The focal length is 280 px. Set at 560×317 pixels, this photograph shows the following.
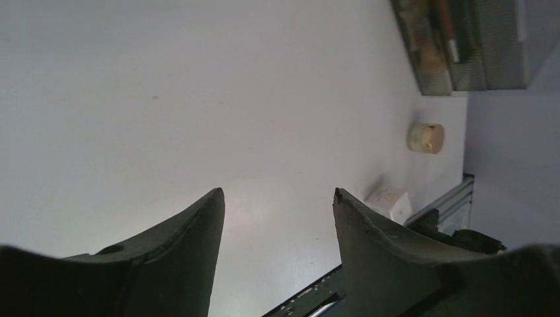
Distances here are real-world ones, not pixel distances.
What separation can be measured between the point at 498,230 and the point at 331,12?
740 millimetres

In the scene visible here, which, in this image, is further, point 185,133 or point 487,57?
point 487,57

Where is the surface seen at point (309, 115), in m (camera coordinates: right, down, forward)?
(0.037, -0.058, 0.378)

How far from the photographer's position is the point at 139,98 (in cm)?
25.3

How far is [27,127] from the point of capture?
210 mm

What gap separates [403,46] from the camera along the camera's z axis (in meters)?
0.485

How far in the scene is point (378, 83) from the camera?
1.504ft

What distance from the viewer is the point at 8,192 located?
8.25 inches

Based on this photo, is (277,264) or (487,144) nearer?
(277,264)

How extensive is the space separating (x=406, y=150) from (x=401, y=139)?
0.030 m

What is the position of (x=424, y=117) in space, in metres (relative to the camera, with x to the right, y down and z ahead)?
(0.285, -0.083, 0.563)

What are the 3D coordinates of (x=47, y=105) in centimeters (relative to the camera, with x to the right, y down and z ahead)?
(-17.9, -4.2, 21.5)

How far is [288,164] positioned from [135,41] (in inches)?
8.49

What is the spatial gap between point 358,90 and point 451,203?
18.19 inches

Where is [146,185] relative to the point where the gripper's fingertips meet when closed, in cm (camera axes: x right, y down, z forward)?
(-12.6, 0.6, 11.8)

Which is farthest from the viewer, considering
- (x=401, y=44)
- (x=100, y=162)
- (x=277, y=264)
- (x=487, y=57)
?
(x=401, y=44)

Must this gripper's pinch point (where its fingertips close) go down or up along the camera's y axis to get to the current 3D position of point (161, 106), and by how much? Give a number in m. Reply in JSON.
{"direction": "up", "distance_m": 0.067}

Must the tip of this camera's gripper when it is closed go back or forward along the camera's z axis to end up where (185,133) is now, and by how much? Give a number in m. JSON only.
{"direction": "forward", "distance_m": 0.133}

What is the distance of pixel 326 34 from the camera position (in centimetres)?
37.5

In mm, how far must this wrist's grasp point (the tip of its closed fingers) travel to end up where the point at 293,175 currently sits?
228

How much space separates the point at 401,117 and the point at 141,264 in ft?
1.721

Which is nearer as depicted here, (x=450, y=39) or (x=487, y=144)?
(x=450, y=39)

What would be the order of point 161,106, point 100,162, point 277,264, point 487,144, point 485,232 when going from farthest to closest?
point 485,232 > point 487,144 > point 277,264 > point 161,106 > point 100,162

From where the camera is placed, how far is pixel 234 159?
0.320 meters

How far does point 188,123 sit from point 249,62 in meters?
0.097

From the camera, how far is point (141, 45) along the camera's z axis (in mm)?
247

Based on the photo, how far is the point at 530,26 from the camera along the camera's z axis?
1.252ft
